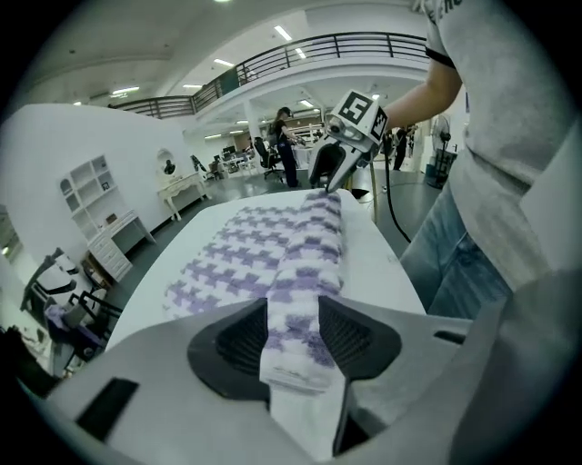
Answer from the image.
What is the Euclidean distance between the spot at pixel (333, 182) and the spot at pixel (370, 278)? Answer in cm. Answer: Close to 18.1 cm.
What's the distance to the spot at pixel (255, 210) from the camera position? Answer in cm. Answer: About 42.3 cm.
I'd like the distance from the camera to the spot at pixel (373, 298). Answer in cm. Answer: Maybe 16.6 cm.
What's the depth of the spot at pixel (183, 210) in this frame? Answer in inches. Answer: I'd estimate 150.4 in.
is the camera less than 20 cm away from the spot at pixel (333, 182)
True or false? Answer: False.
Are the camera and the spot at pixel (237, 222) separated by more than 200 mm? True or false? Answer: True.
